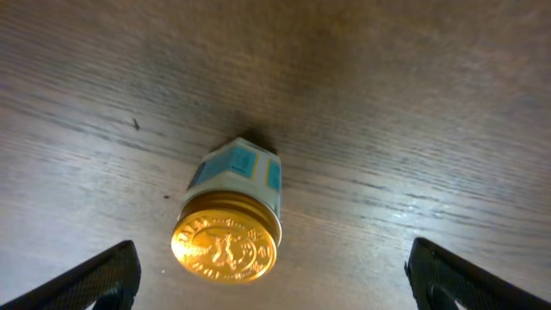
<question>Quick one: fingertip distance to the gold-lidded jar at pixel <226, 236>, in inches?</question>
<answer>0.7</answer>
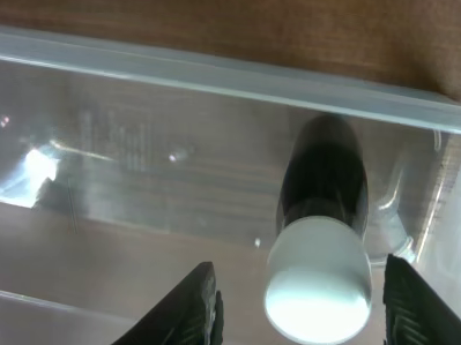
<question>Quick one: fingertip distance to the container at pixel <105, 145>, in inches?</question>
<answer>6.8</answer>
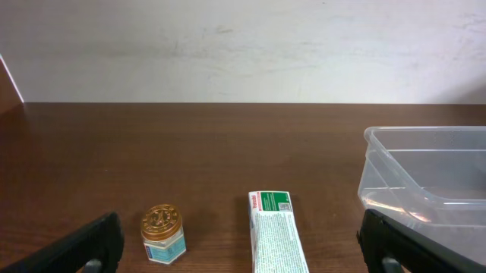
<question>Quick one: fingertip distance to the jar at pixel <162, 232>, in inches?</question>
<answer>6.8</answer>
